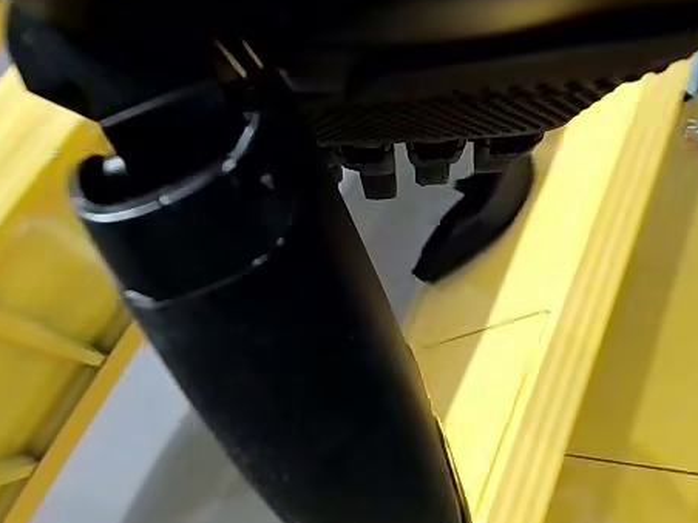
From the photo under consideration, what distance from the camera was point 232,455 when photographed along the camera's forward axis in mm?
73

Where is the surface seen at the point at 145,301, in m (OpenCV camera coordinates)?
(-0.025, 0.005, 0.061)

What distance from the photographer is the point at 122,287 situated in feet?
0.206

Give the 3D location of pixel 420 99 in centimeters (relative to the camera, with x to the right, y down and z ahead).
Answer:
(1.0, -2.2, 6.5)

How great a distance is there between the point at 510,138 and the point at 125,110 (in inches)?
2.62

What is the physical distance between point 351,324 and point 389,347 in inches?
0.41

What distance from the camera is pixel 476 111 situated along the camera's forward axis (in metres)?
0.069

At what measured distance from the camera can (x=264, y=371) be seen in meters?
0.063

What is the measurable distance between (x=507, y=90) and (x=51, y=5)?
0.051 metres

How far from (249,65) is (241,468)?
0.191ft

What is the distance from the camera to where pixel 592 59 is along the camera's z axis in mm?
55

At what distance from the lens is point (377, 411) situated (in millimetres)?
70

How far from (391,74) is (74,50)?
0.034 m

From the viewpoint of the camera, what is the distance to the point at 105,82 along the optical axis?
56 mm

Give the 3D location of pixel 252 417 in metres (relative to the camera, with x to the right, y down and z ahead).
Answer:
(-0.014, 0.023, 0.066)

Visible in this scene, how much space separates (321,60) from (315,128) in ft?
0.060

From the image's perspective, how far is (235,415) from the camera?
0.219 feet

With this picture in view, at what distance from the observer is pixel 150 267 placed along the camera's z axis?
0.059 metres
